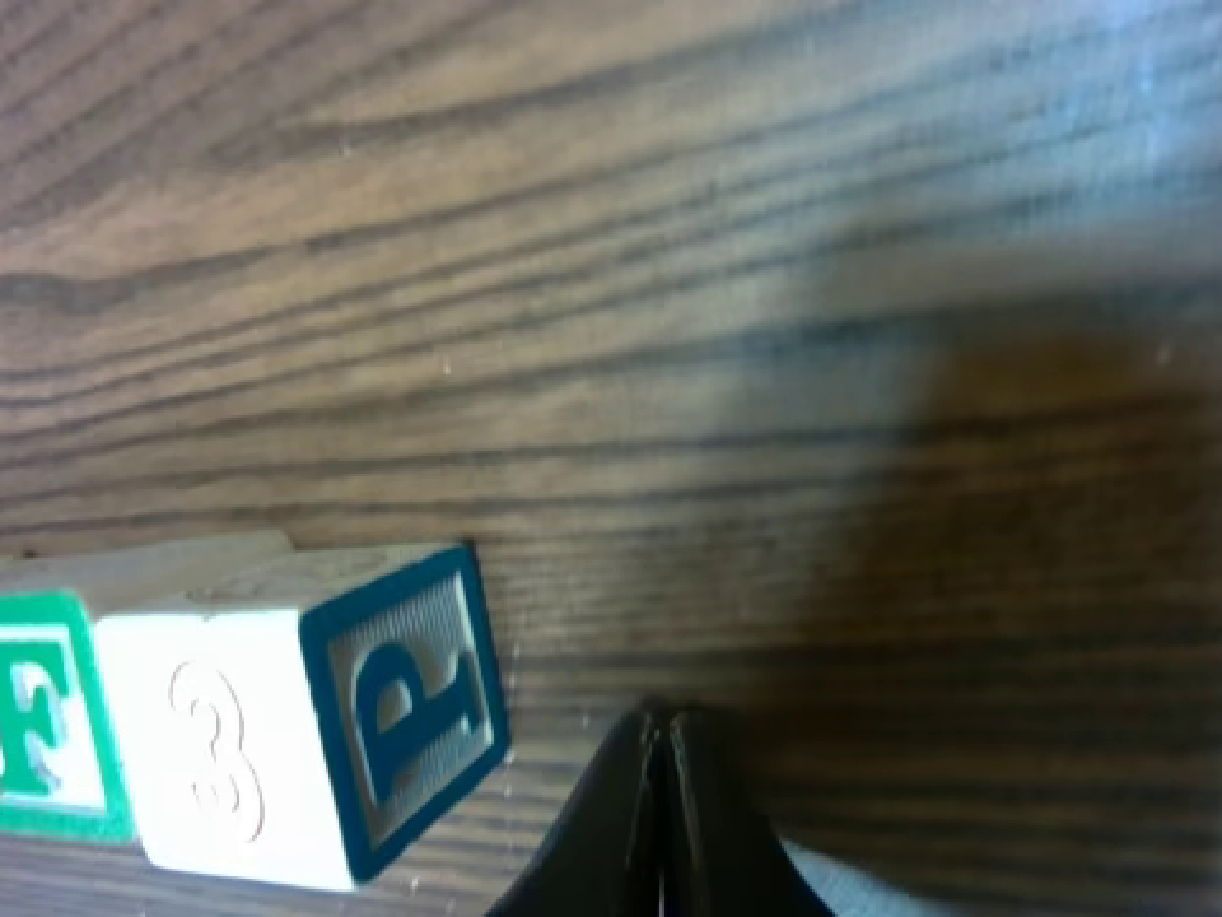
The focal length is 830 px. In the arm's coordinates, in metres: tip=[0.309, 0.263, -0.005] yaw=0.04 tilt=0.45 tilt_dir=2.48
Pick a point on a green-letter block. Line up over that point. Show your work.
Green-letter block: at (16, 640)
Where the gripper would land: (669, 739)
Offset right in the picture ≈ -0.070 m
Offset up in the picture ≈ 0.013 m
Picture right, in the arm's axes = (cos(yaw), sin(yaw)) = (cos(0.04), sin(0.04)) = (0.999, 0.040)
Picture up, in the arm's axes = (-sin(yaw), cos(yaw)) = (-0.040, 0.999)
Move = offset right * picture right + offset up * picture up = -0.070 * (0.999, 0.040) + 0.013 * (-0.040, 0.999) = (-0.070, 0.010) m
Goal = tip + move = (0.309, 0.263) + (-0.070, 0.010) = (0.239, 0.273) m
Length of the move = sqrt((-0.070)^2 + 0.010^2) = 0.071 m
Lined up to begin with (within 0.02 m)? 0.071 >= 0.02, so no
